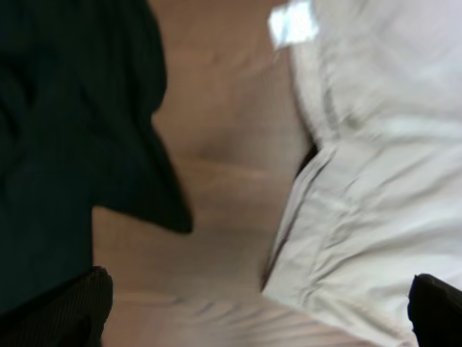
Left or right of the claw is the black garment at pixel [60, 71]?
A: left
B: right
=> A
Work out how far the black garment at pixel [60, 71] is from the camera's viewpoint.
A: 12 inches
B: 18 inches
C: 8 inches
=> A
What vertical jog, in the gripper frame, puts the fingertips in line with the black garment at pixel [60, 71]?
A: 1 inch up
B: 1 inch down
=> A
